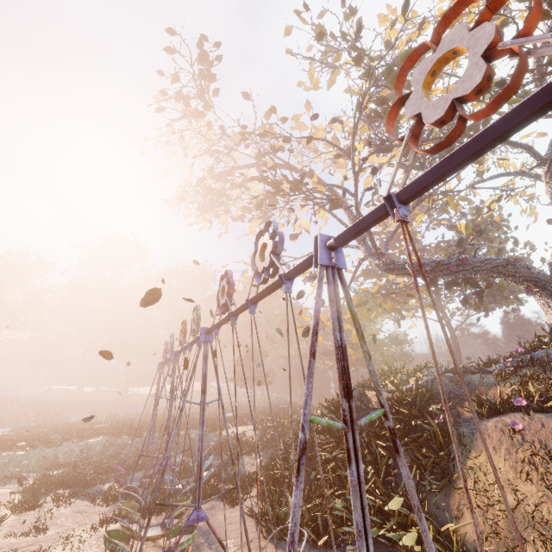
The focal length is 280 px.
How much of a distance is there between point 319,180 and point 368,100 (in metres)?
9.45

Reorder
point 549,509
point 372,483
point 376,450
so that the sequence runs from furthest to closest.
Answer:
point 376,450 > point 372,483 > point 549,509

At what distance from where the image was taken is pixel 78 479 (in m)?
14.5

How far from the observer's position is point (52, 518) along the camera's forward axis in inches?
434

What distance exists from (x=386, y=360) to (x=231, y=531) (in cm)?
4167

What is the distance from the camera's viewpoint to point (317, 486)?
11.0 metres

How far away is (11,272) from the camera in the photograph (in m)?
52.7

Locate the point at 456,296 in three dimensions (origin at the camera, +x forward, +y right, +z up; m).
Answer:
(45.97, 30.10, -3.38)

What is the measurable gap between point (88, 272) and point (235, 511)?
7811cm

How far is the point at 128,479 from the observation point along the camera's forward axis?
50.0 feet

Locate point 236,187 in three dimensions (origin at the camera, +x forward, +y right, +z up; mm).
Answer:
(21859, -3108, 7002)

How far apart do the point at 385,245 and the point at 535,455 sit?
12.2 meters

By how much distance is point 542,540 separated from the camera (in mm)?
5652

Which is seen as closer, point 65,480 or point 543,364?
point 543,364

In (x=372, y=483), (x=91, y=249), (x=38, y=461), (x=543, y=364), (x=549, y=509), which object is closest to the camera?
(x=549, y=509)

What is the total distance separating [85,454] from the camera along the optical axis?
2091cm

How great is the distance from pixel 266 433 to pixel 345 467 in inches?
516

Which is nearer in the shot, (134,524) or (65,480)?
(134,524)

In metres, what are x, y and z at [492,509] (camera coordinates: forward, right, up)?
(7.06, 5.55, -5.97)

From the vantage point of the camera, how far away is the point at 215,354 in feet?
25.7

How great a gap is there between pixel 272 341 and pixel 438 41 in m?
51.6

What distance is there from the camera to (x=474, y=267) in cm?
1394

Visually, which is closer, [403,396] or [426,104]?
[426,104]
